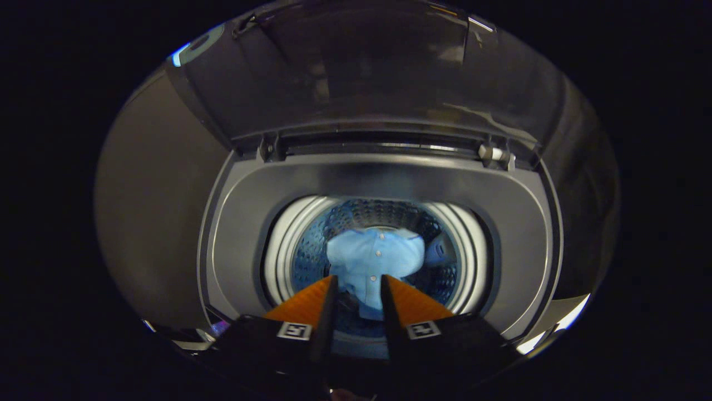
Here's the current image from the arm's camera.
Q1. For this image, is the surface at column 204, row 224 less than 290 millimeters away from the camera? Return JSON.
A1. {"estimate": true}

